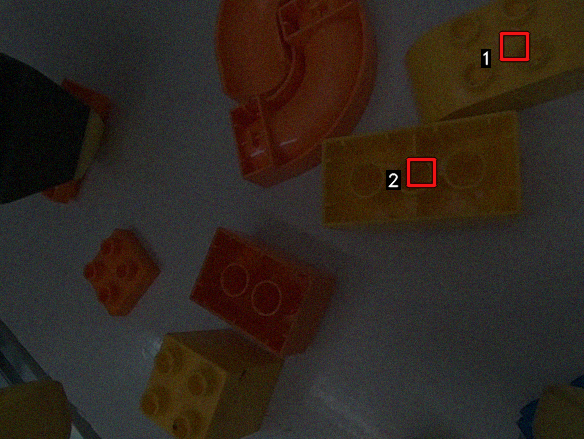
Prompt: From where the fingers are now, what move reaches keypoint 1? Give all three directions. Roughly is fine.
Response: right: 0.07m, up: 0.06m, forward: 0.09m

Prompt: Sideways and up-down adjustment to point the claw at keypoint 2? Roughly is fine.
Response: right: 0.04m, up: 0.02m

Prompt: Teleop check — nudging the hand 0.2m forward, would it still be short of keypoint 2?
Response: nope

